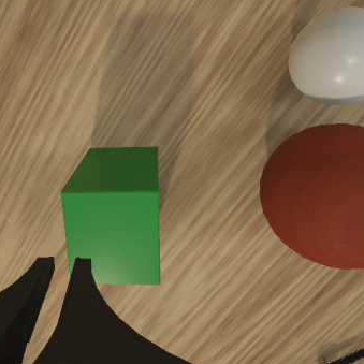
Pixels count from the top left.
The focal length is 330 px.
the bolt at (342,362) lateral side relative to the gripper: right
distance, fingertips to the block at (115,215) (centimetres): 3.0
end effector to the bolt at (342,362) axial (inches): 2.6
